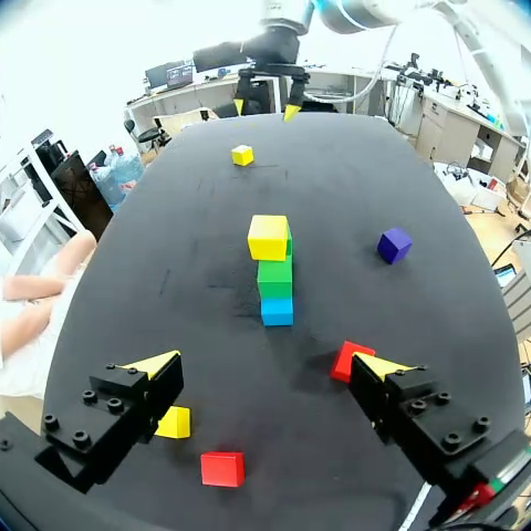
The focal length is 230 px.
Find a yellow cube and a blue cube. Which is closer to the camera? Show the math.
Yellow cube: pixel (268, 232), depth ≈ 19.4 cm
Blue cube: pixel (278, 310), depth ≈ 21.7 cm
Comparison: 19.4 < 21.7
Answer: yellow cube
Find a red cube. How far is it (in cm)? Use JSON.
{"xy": [221, 467], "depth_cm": 13.7}
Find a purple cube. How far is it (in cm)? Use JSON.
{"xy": [395, 242], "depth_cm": 24.7}
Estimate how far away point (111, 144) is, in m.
1.674
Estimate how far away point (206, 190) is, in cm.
39.5
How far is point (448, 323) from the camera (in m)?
0.210
